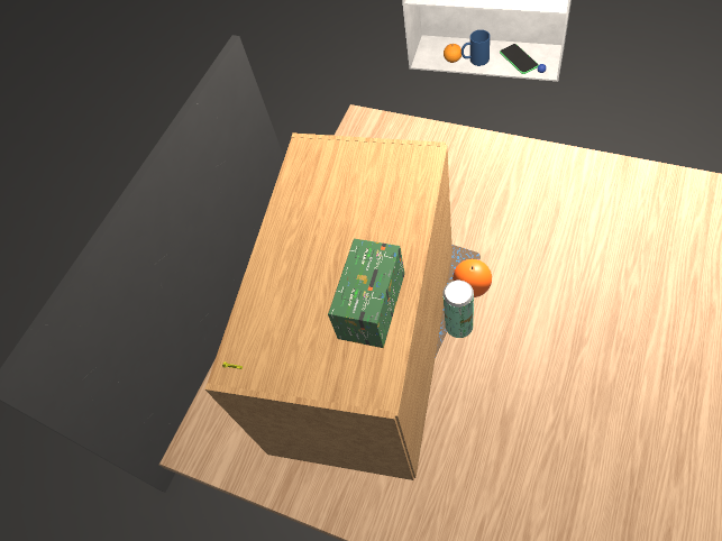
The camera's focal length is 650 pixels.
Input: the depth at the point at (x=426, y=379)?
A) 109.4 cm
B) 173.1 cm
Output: A
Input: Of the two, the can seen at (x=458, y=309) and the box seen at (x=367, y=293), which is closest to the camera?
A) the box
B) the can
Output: A
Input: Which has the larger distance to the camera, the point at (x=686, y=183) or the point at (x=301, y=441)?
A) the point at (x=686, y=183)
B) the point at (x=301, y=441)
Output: A
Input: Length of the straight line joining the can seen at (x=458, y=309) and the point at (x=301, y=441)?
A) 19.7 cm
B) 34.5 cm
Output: B
